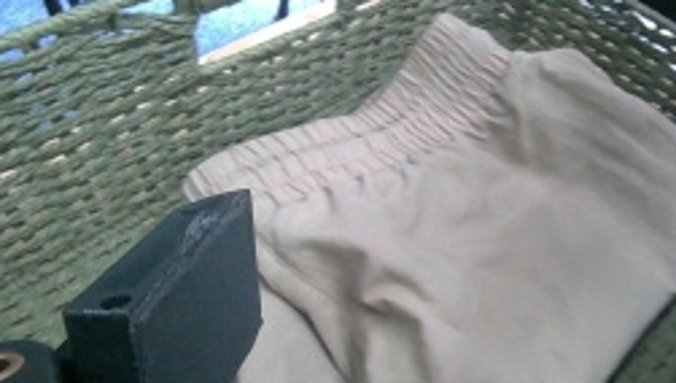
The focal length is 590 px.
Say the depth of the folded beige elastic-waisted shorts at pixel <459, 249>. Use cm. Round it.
about 26 cm
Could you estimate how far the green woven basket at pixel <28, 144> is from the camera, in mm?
about 242 mm
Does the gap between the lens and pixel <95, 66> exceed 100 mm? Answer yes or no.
yes
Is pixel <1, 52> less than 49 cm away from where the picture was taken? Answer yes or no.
yes
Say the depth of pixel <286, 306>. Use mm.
about 227 mm
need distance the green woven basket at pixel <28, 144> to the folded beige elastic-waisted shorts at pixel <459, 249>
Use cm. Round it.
about 18 cm
